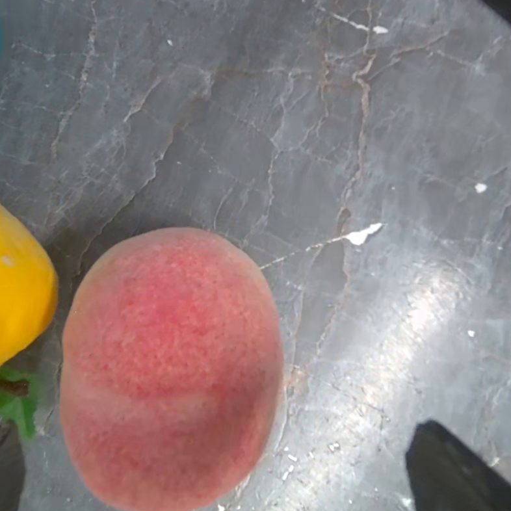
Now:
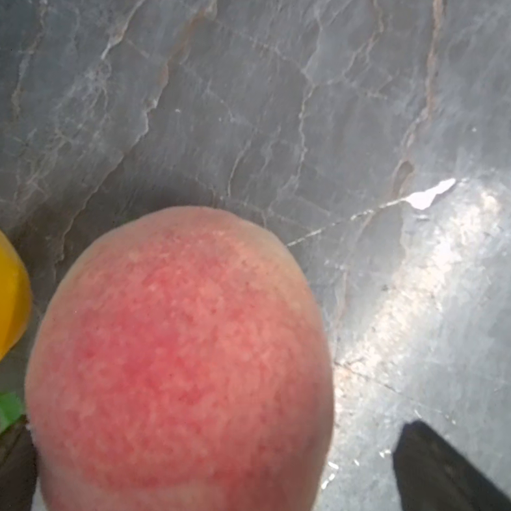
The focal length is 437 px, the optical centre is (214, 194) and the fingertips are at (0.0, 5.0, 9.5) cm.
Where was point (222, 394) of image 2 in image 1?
[220, 331]
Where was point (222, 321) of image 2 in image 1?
[220, 288]
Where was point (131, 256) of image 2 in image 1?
[154, 247]
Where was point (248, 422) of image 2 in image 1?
[235, 353]
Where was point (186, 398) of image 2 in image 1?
[198, 331]
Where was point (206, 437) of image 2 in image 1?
[209, 358]
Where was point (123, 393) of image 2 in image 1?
[156, 326]
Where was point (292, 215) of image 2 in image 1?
[262, 245]
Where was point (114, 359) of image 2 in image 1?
[149, 305]
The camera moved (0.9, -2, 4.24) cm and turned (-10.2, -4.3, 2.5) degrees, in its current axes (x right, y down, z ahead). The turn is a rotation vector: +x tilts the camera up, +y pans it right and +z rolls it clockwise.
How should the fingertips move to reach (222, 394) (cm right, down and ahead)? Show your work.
Match in image 1: (220, 331)
Lens distortion: small
Corrected for the turn = (220, 331) rotated by (10.2, 4.3, -2.5) degrees = (256, 249)
Disparity in y = 249 - 394 = -145 px
Pixels from centre = 249 - 194 = 55 px
Depth = (focal length × move down - pixels from centre × move ahead) / disparity = (437 × (-2) - 55 × 4.24) / (-145) = (-874 - 233.2) / (-145) = -1107.2 / (-145) = 7.6 cm
Right of the camera ≈ 0.1 cm
Down from the camera ≈ 3.3 cm
From the fingertips = (right, down, depth) - fingertips = (0.1, 3.3, 7.6) - (0.0, 5.0, 9.5) = (0.1, -1.7, -1.9) cm
Would closing now pinch that exact spot? no
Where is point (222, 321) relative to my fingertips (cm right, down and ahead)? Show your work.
Match in image 1: (220, 288)
Lens distortion: small
Corrected for the turn = (220, 288) rotated by (10.2, 4.3, -2.5) degrees = (255, 208)
Disparity in y = 208 - 321 = -113 px
Pixels from centre = 208 - 194 = 14 px
Depth = (focal length × move down - pixels from centre × move ahead) / disparity = (437 × (-2) - 14 × 4.24) / (-113) = (-874 - 59.36) / (-113) = -933.36 / (-113) = 8.3 cm
Right of the camera ≈ 0.1 cm
Down from the camera ≈ 2.2 cm
From the fingertips = (right, down, depth) - fingertips = (0.1, 2.2, 8.3) - (0.0, 5.0, 9.5) = (0.1, -2.8, -1.2) cm
Would closing now pinch that exact spot? no
